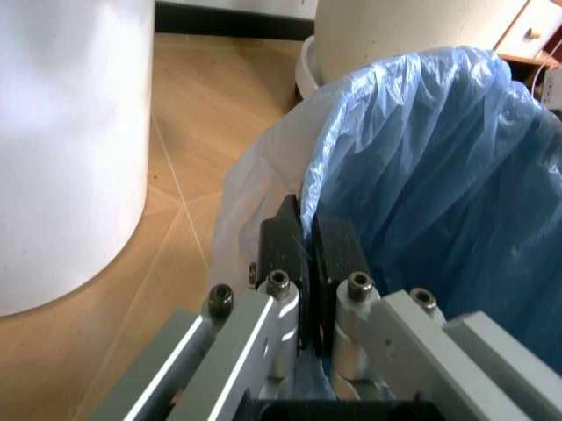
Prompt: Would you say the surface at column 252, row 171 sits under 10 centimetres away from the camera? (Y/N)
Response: N

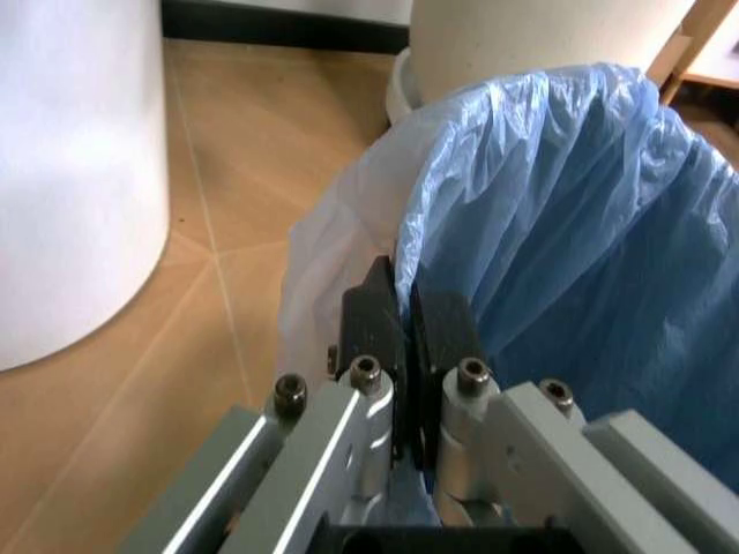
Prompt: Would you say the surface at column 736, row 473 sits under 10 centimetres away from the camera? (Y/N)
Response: N

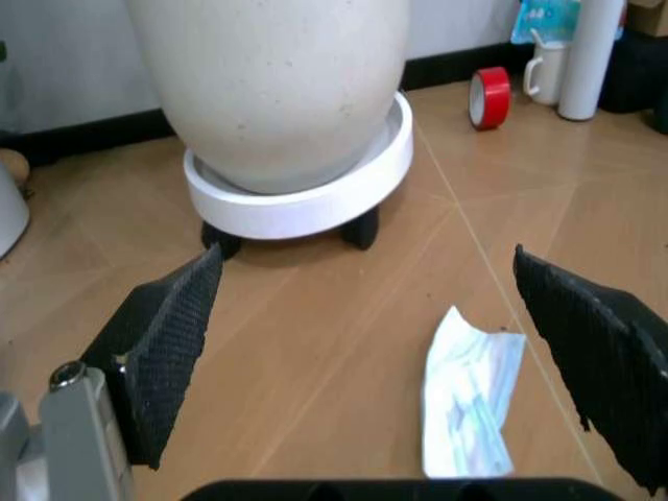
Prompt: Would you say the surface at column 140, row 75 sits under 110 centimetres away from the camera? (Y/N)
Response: Y

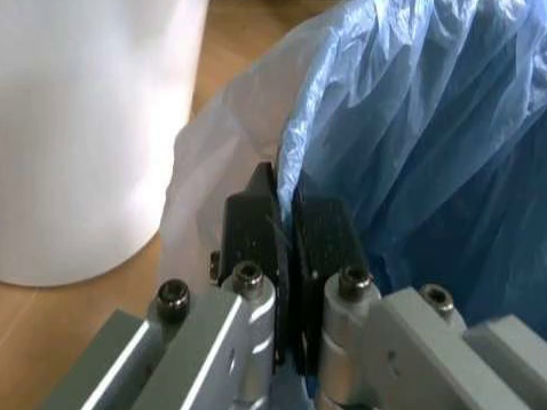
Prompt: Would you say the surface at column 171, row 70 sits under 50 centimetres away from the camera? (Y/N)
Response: Y

